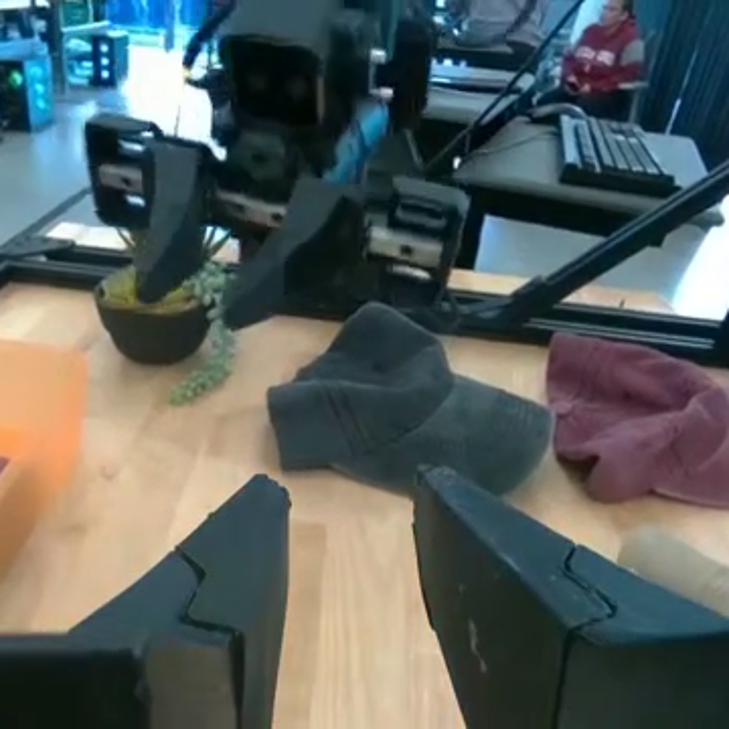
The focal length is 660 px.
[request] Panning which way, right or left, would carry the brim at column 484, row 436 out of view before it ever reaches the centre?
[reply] Left.
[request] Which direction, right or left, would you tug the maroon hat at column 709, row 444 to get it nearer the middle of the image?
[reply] Left.
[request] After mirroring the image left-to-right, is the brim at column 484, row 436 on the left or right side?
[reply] Left.
